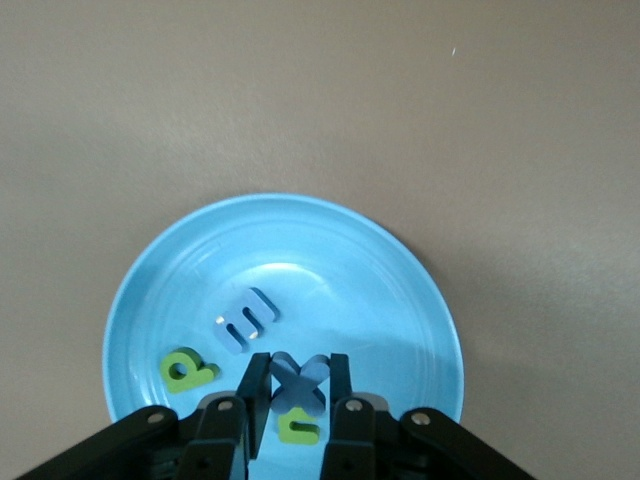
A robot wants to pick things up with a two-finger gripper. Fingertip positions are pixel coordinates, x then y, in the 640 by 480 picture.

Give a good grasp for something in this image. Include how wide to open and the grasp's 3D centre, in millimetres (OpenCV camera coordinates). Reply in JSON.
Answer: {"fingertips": [[218, 291], [272, 348]], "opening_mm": 46, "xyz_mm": [-46, 45, 229]}

